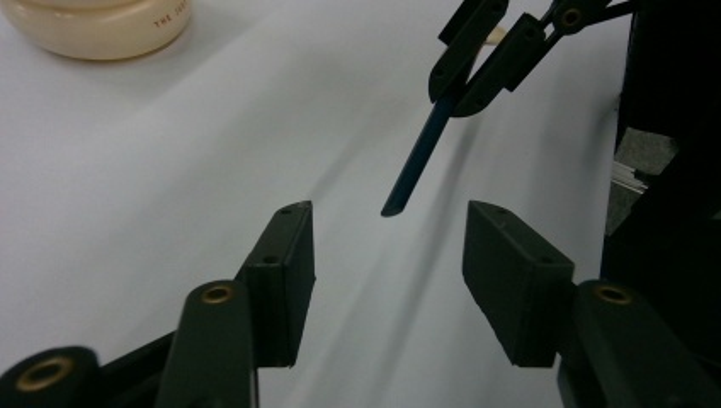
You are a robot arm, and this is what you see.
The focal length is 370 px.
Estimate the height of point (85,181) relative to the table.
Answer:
Its height is 0.0 centimeters.
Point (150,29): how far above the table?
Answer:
It's 2.0 centimeters up.
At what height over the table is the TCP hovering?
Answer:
I'd estimate 6.5 centimeters.
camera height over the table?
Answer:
It's 16.1 centimeters up.
